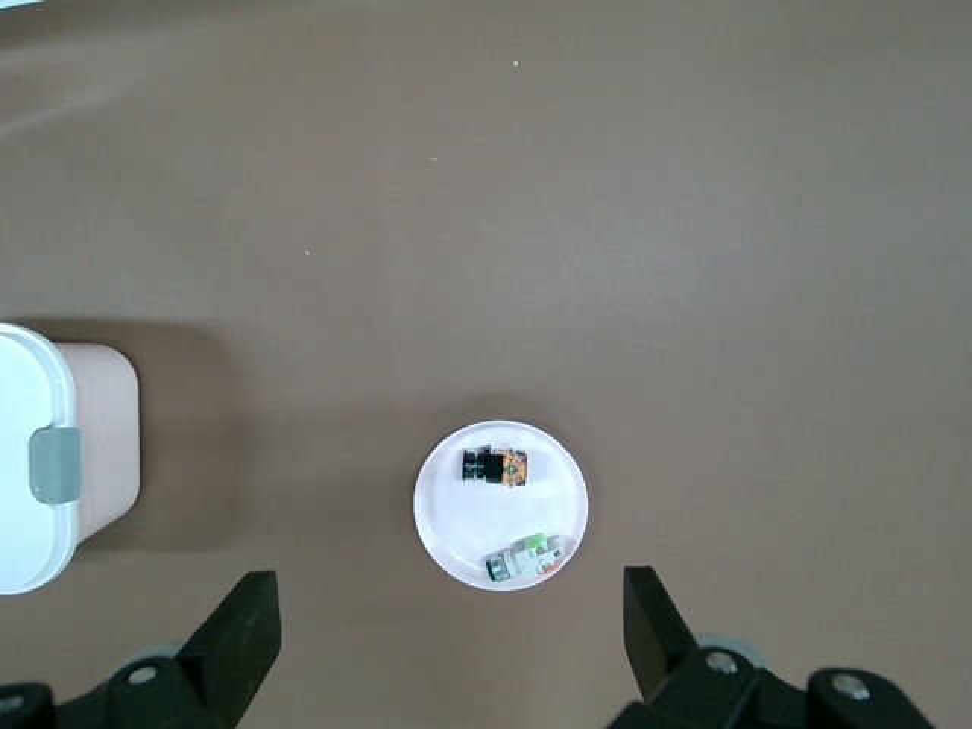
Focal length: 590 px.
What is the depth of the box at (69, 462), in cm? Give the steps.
Physical size ≈ 19.7 cm
Edge pixels: (69, 345), (69, 561)
Size in pixels = 561 - 345 = 216 px
Distance from the camera = focal length * physical size / size in pixels = 590 * 19.7 / 216 = 53.8 cm
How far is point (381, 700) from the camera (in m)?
0.659
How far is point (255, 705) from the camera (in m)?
0.667
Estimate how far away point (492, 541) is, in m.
0.637
